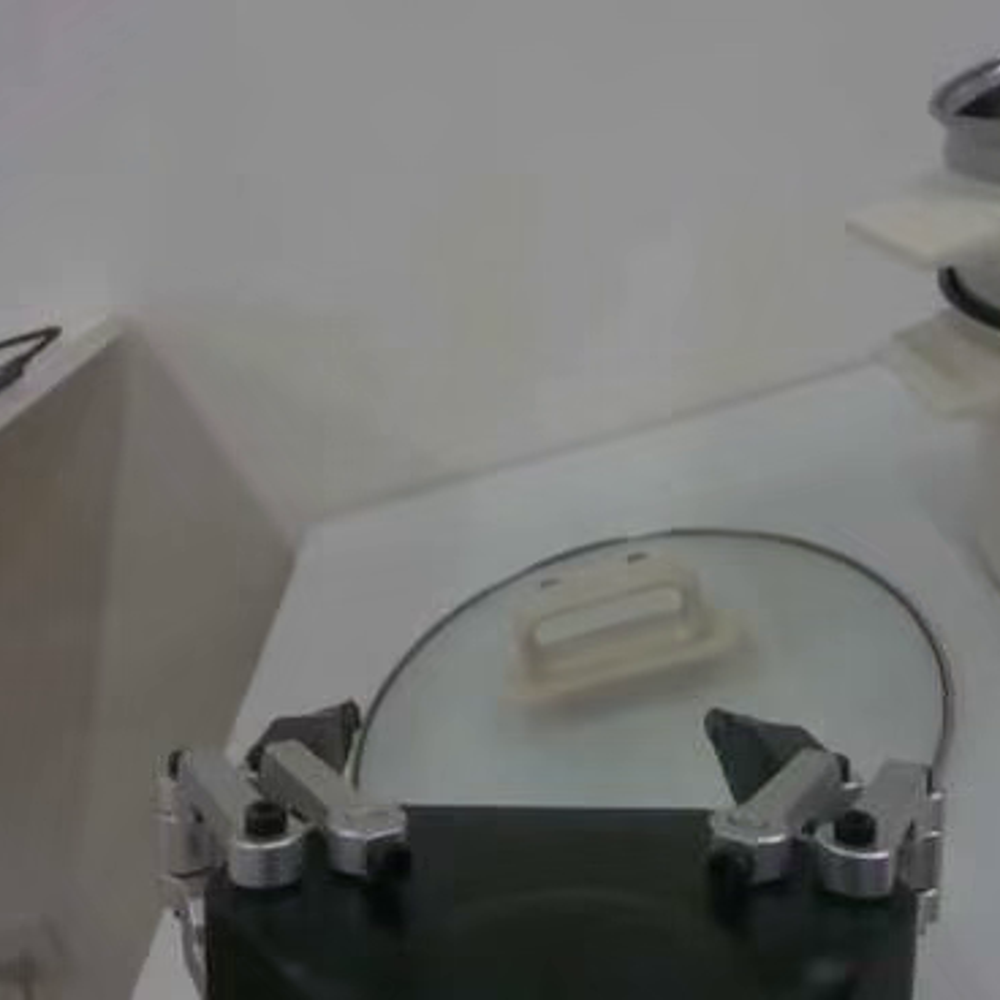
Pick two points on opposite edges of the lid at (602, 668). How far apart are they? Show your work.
True span ≈ 28.1 cm
Edges: (395, 668), (944, 668)
Span in pixels = 944 - 395 = 549 px
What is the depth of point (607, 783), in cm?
39.3
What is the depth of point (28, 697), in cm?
82.0
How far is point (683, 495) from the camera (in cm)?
58.5
